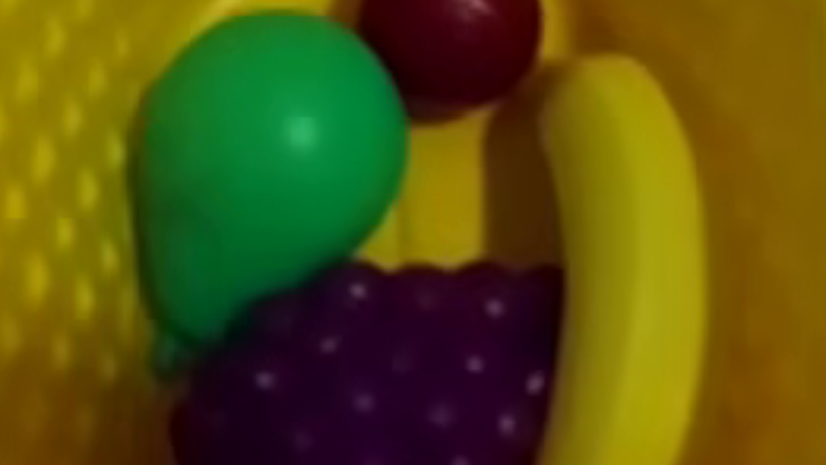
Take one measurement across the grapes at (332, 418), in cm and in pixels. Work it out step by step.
True size ≈ 8.8 cm
Edges: (173, 440), (550, 390)
Size in the image = √((550 - 173)² + (440 - 390)²) = 380 px
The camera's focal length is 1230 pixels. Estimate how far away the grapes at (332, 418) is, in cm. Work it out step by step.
Distance = focal length × true size / size in the image = 1230 × 8.8 / 380 = 28.5 cm
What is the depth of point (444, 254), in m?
0.343
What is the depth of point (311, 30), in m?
0.309
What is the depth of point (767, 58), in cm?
28.7
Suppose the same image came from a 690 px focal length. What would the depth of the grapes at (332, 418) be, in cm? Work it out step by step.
Distance = focal length × true size / size in the image = 690 × 8.8 / 380 = 16.0 cm
